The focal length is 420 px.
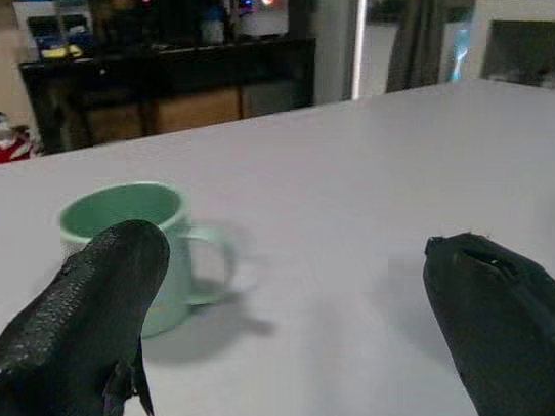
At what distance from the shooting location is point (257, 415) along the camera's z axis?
0.703 feet

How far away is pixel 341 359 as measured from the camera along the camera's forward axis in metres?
0.246

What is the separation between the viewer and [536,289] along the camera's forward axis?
7.2 centimetres

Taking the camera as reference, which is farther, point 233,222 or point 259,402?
point 233,222

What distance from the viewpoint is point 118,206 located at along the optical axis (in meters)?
0.282

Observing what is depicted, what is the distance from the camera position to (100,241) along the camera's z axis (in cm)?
8.0

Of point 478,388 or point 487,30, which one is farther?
point 487,30

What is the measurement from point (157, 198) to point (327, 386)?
15.9 centimetres

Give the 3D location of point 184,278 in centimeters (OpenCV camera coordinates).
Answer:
(-6.0, 4.5, 26.4)

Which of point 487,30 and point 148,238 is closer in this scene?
point 148,238

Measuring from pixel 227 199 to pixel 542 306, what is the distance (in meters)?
0.379

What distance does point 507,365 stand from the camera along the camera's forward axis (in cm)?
7.5

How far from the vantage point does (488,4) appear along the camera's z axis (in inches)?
45.28

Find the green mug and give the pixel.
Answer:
(173, 284)

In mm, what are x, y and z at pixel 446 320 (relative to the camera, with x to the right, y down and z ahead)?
(37, 25, 93)

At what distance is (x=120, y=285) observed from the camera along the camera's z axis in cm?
7.3

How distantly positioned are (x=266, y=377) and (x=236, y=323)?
48mm
